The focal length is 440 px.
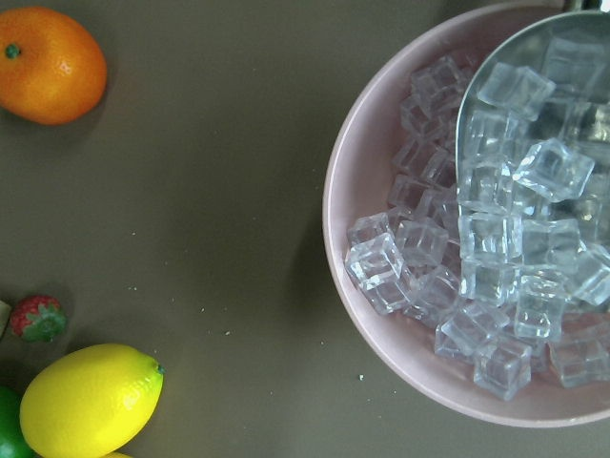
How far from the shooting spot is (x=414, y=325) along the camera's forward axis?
0.27m

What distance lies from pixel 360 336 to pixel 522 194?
149 mm

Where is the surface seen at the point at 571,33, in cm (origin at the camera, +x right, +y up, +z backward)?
(12.4, 9.1, -20.6)

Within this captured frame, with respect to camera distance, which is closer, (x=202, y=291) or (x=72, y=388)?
(x=72, y=388)

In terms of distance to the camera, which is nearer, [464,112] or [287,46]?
[464,112]

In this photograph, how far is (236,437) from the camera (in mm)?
316

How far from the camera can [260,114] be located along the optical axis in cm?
31.3

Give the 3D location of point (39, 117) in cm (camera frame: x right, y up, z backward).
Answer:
(-17.3, 7.1, -28.6)

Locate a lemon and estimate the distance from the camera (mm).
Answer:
(91, 400), 262 mm

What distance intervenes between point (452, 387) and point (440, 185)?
11.3 cm

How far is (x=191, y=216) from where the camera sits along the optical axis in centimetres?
31.7

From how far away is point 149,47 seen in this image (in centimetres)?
31.7

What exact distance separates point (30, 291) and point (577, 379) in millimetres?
358

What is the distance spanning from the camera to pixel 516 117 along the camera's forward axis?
8.47 inches

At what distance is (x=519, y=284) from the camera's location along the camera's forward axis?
0.716 feet

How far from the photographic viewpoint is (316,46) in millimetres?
310

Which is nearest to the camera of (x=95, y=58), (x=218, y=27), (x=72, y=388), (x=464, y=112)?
(x=464, y=112)

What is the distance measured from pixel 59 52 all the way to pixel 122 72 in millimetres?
53

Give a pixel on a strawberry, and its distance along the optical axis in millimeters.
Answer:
(36, 318), 299 millimeters
